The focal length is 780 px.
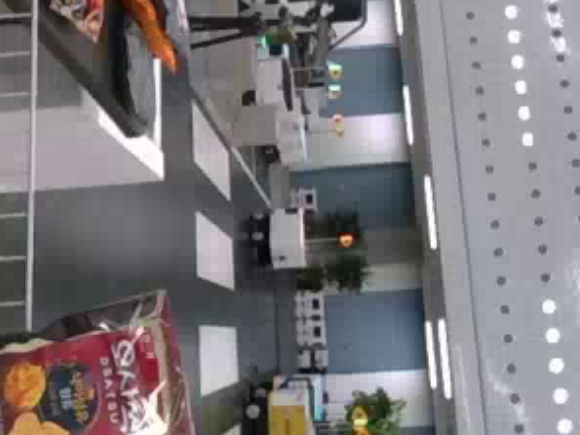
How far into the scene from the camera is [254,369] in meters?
7.66

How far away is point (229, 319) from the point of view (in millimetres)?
6964

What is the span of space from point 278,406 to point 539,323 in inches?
287.01

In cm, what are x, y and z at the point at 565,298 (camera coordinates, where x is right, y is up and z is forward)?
(15.4, -4.5, 44.1)

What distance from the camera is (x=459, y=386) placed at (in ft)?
1.44

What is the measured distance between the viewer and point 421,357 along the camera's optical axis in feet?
25.73

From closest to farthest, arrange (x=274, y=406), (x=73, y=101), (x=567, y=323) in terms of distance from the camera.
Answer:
(x=567, y=323) → (x=73, y=101) → (x=274, y=406)

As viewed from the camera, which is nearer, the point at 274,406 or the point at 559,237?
the point at 559,237

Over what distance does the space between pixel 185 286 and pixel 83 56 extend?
13.947ft

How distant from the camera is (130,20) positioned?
1.64 meters

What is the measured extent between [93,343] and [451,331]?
197mm

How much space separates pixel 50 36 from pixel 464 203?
99.6cm

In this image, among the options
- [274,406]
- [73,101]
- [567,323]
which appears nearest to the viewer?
[567,323]

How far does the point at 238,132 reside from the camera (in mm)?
7343

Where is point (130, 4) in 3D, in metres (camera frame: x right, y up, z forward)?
(-0.337, 0.451, 1.604)

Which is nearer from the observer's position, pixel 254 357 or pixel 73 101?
pixel 73 101

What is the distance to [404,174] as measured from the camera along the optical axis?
803.0 centimetres

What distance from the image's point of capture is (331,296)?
8028 mm

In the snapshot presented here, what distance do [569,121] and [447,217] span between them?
9.2 centimetres

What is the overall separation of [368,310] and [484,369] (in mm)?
7600

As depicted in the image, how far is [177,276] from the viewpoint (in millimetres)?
5382

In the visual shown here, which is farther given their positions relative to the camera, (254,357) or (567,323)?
(254,357)

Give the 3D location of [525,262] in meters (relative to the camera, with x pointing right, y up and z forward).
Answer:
(0.134, -0.025, 0.446)
